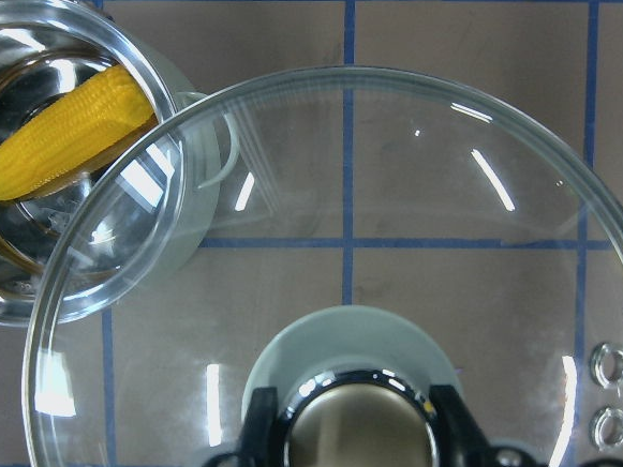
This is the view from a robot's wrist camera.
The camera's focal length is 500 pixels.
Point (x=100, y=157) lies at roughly 42.4 centimetres from the camera.
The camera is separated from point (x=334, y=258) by 46.3 centimetres.
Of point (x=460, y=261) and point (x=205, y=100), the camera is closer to point (x=205, y=100).
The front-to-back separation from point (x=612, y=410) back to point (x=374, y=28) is 21.8 centimetres.
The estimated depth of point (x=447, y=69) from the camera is 47.4 centimetres.
